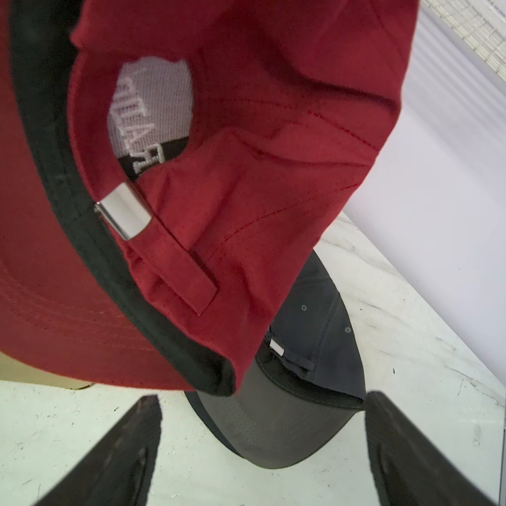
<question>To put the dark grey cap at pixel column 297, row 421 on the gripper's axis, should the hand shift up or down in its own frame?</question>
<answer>down</answer>
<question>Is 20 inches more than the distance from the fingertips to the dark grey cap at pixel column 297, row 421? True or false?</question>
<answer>true</answer>
